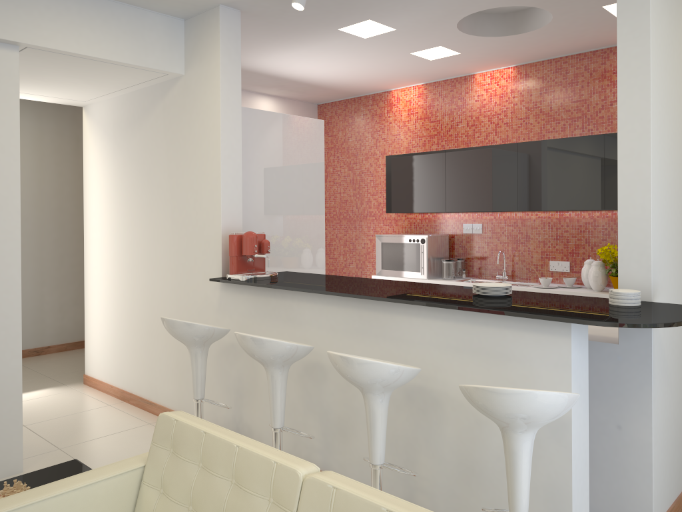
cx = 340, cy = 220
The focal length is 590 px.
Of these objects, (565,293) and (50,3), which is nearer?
(50,3)

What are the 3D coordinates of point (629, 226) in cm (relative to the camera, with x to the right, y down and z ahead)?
(145, 3, 297)

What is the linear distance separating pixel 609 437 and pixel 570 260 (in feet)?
9.36

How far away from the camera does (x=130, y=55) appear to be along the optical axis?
14.1 feet

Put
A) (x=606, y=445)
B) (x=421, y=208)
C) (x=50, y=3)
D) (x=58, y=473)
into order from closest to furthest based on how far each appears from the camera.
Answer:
(x=58, y=473)
(x=606, y=445)
(x=50, y=3)
(x=421, y=208)

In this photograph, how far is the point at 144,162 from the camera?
16.6ft

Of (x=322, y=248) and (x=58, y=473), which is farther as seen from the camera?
(x=322, y=248)

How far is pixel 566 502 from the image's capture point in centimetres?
256

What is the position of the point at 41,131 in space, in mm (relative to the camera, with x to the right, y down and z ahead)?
(-3645, -1089, 7179)

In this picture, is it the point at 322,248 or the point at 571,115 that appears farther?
the point at 571,115

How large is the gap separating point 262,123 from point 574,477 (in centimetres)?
336

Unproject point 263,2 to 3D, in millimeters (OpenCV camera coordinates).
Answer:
(-560, -1577, 4253)

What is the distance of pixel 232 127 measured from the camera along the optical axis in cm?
436

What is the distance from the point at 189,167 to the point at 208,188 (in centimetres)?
30

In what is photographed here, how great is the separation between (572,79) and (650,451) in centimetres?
376

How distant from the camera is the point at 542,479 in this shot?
104 inches

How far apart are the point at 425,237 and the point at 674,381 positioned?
10.8 ft

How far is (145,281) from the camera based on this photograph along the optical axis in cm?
505

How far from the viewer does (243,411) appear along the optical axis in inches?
162

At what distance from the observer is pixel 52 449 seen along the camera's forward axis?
4215mm

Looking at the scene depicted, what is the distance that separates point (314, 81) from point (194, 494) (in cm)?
541

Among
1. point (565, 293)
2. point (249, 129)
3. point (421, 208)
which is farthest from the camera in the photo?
point (421, 208)

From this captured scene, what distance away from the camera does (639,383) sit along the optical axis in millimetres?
2939
